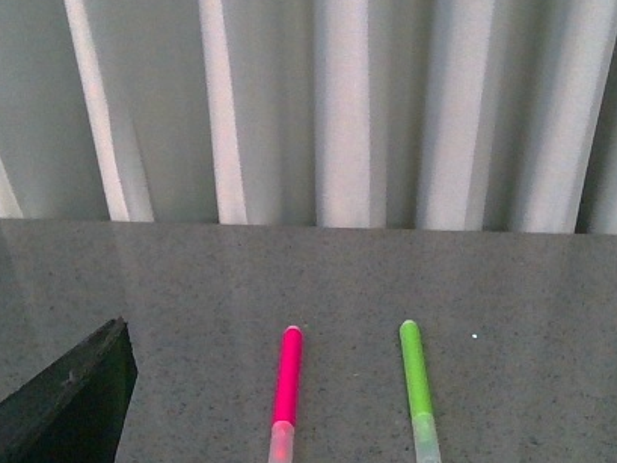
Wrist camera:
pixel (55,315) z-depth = 54.0 centimetres
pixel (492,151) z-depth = 62.3 centimetres
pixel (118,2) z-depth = 55.7 centimetres
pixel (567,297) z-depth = 54.9 centimetres
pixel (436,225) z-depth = 66.5 centimetres
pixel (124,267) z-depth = 60.2 centimetres
